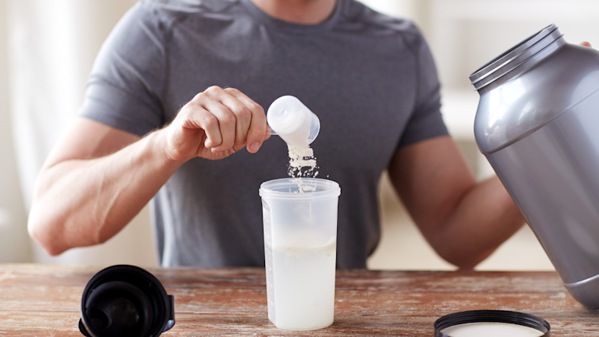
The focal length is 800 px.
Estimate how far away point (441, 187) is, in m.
1.366
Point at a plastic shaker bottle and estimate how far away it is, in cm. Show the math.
Location: (301, 251)
Edge pixels: (302, 178), (302, 329)
Size in pixels = 329 − 178 = 151 px
Actual size ≈ 17.6 cm
Distance from the camera = focal length × actual size / size in pixels = 800 × 17.6 / 151 = 93.2 cm
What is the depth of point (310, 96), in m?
1.324
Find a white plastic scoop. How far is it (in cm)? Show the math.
Location: (293, 121)
Edge pixels: (271, 104), (313, 140)
Size in pixels = √((313 − 271)² + (140 − 104)²) = 55 px
Actual size ≈ 6.4 cm
Distance from the camera = focal length × actual size / size in pixels = 800 × 6.4 / 55 = 93.1 cm
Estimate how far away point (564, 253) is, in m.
0.945
